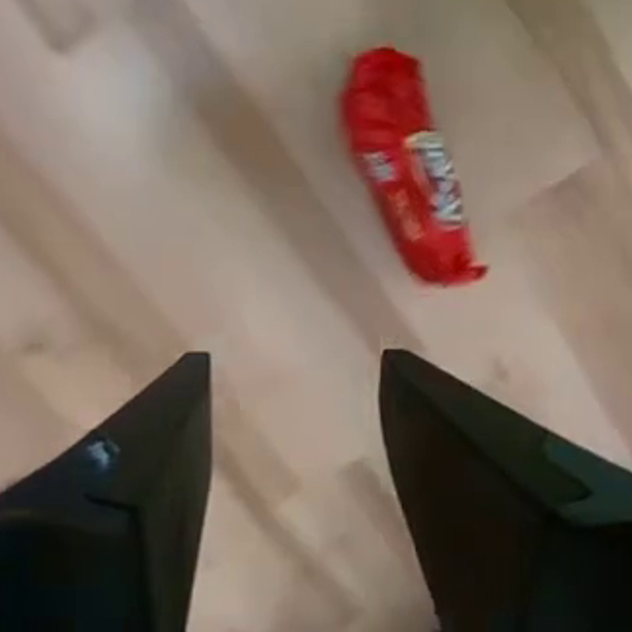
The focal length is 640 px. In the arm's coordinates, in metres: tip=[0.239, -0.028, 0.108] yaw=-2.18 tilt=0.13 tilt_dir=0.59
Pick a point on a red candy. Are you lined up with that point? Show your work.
Red candy: pixel (396, 143)
Going straight down, the gripper lands at: (326, 228)
Error right in the picture ≈ 0.020 m
Error up in the picture ≈ 0.031 m
Picture right, in the arm's axes = (cos(yaw), sin(yaw)) = (cos(-2.18), sin(-2.18)) = (-0.572, -0.820)
Picture up, in the arm's axes = (-sin(yaw), cos(yaw)) = (0.820, -0.572)
Move = error right × picture right + error up × picture up = 0.020 × (-0.572, -0.820) + 0.031 × (0.820, -0.572) = (0.014, -0.034) m
New position = tip + move = (0.239, -0.028) + (0.014, -0.034) = (0.253, -0.062) m
Distance to move = √(0.014² + (-0.034)²) = 0.037 m
Lined up (within 0.02 m)? 0.037 ≥ 0.02, so no
